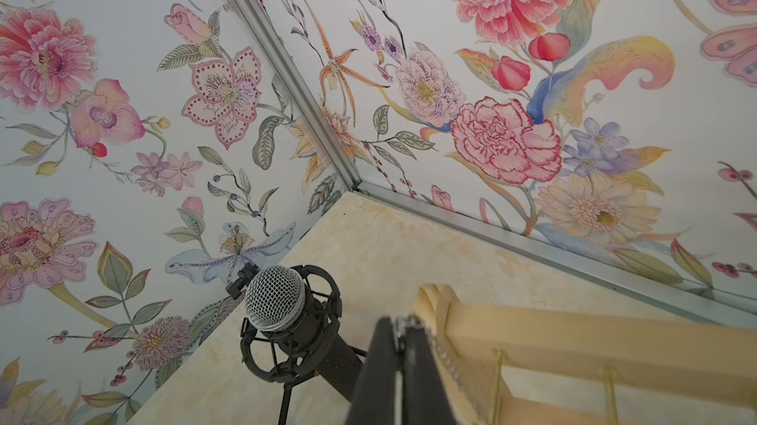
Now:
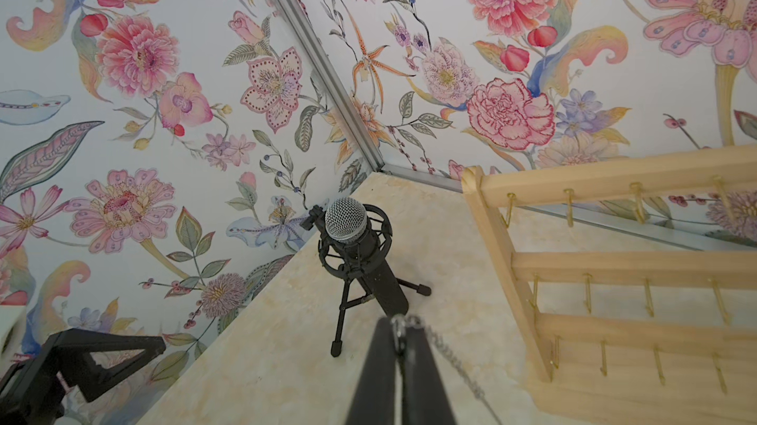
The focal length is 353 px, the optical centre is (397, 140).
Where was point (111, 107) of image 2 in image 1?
[2, 123]
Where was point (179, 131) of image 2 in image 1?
[100, 151]
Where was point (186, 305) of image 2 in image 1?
[113, 359]
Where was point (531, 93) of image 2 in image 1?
[532, 119]
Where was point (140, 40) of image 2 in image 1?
[42, 39]
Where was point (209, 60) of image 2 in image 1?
[138, 64]
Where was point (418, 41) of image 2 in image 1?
[390, 46]
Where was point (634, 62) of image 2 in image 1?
[681, 89]
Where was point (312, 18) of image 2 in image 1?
[271, 13]
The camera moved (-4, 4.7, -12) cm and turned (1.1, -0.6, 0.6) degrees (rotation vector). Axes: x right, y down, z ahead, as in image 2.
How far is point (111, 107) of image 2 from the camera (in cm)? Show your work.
In image 1: (2, 123)
Lens distortion: small
Corrected for the turn = (2, 123) rotated by (-1.1, 0.6, -0.6) degrees = (10, 134)
Disparity in x = 10 - 111 = -101 px
Pixels from centre = 10 - 397 = -387 px
Depth = (focal length * move right - pixels from centre * move ahead) / disparity = (353 * (-4) - (-387) * (-12)) / (-101) = (-1412 - 4644) / (-101) = -6056 / (-101) = 60.0 cm
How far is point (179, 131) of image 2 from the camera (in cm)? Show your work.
In image 1: (100, 151)
Lens distortion: small
Corrected for the turn = (100, 151) rotated by (-1.1, 0.6, -0.6) degrees = (106, 161)
Disparity in x = 106 - 179 = -73 px
Pixels from centre = 106 - 397 = -291 px
Depth = (focal length * move right - pixels from centre * move ahead) / disparity = (353 * (-4) - (-291) * (-12)) / (-73) = (-1412 - 3492) / (-73) = -4904 / (-73) = 67.2 cm
